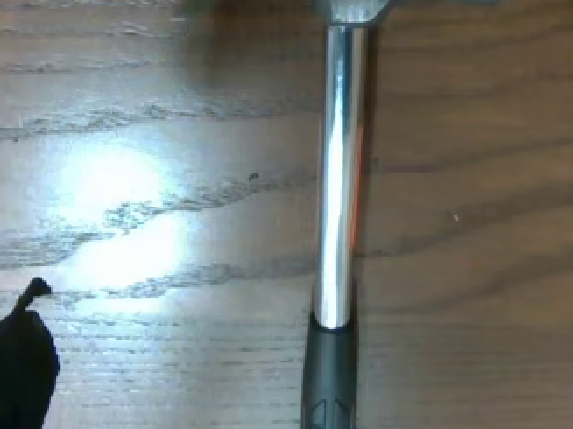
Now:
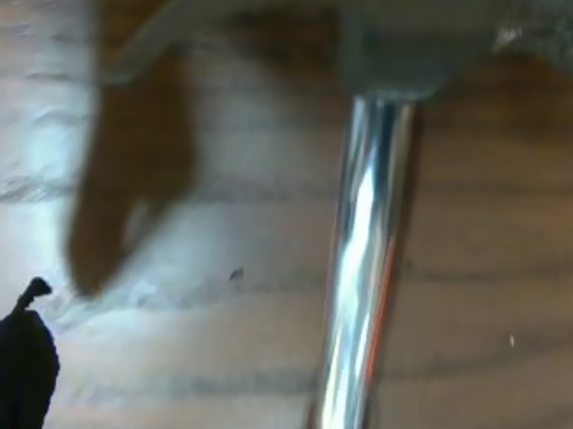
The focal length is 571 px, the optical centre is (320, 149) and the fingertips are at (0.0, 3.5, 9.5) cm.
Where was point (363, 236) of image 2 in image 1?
[341, 138]
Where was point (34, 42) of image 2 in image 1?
[117, 11]
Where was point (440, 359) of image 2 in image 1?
[406, 238]
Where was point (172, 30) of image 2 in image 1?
out of view
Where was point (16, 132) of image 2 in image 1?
[102, 77]
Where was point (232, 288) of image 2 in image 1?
[250, 187]
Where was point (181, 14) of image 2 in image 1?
out of view
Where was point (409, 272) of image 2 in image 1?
[377, 166]
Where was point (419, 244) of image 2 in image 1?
[383, 144]
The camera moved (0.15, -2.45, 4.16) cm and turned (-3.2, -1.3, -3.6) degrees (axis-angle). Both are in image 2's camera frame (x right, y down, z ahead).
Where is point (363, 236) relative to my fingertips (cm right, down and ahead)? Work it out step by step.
Match in image 1: (341, 138)
Lens distortion: small
Without the rotation = (341, 138) rotated by (3.2, 1.3, 3.6) degrees = (356, 108)
Parallax in y = 108 - 236 = -128 px
Pixels from centre = 108 - 149 = -41 px
Depth = (focal length * move down - pixels from centre * move ahead) / parallax = (571 * (-2.45) - (-41) * 4.16) / (-128) = (-1398.95 - (-170.56)) / (-128) = -1228.39 / (-128) = 9.6 cm
Right of the camera = (x - centre x) * depth / focal length = (363 - 320) * 9.6 / 571 = 0.7 cm
Down from the camera = (y - centre y) * depth / focal length = (236 - 149) * 9.6 / 571 = 1.5 cm
From the fingertips = (right, down, depth) - fingertips = (0.7, 1.5, 9.6) - (0.0, 3.5, 9.5) = (0.7, -2.0, 0.1) cm
Between the fingers? maybe
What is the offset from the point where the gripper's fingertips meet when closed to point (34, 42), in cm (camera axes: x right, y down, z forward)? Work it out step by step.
Match in image 1: (117, 11)
Lens distortion: small
Without the rotation = (117, 11) rotated by (3.2, 1.3, 3.6) degrees = (139, -34)
Parallax in x = 139 - 34 = 105 px
Pixels from centre = 139 - 320 = -181 px
Depth = (focal length * move right - pixels from centre * move ahead) / parallax = (571 * 0.15 - (-181) * 4.16) / 105 = (85.65 - (-752.96)) / 105 = 838.61 / 105 = 8.0 cm
Right of the camera = (x - centre x) * depth / focal length = (34 - 320) * 8.0 / 571 = -4.0 cm
Down from the camera = (y - centre y) * depth / focal length = (42 - 149) * 8.0 / 571 = -1.5 cm
From the fingertips = (right, down, depth) - fingertips = (-4.0, -1.5, 8.0) - (0.0, 3.5, 9.5) = (-4.0, -5.0, -1.5) cm
Between the fingers? no
